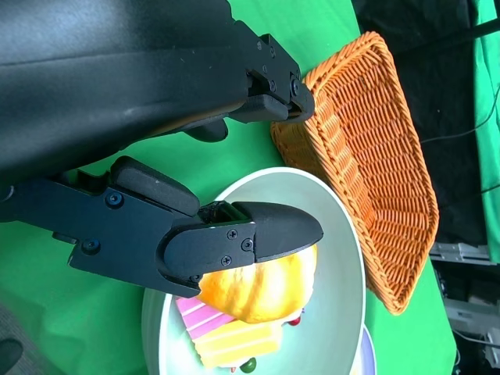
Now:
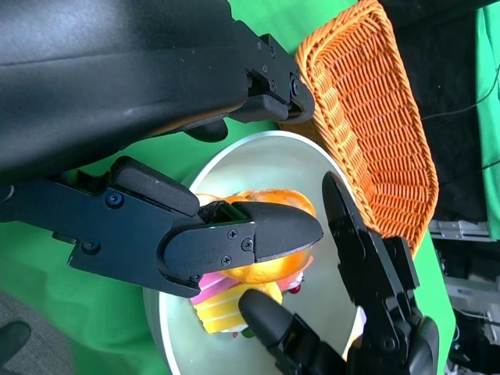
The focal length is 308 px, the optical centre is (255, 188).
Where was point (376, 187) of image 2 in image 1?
[376, 212]
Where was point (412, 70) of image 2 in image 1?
[412, 94]
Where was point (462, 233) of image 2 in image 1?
[462, 256]
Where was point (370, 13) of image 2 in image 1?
[372, 46]
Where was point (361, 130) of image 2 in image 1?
[362, 156]
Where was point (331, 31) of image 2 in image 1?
[334, 65]
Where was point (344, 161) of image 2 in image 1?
[345, 192]
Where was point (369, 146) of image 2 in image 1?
[369, 172]
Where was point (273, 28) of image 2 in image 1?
hidden
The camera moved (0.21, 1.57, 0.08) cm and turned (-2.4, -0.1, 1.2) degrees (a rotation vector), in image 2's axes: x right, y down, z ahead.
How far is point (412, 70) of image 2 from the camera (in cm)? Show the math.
In image 1: (412, 94)
Lens distortion: small
With the camera's turn undone = (412, 94) rotated by (2.4, 0.1, -1.2) degrees = (413, 76)
Disparity in y = 76 − 70 = 6 px, too small to triangulate
Estimated depth ≈ 76.6 cm
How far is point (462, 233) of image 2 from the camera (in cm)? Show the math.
In image 1: (462, 256)
Lens distortion: small
With the camera's turn undone = (462, 256) rotated by (2.4, 0.1, -1.2) degrees = (462, 238)
Disparity in y = 238 − 233 = 5 px, too small to triangulate
Estimated depth ≈ 94.3 cm
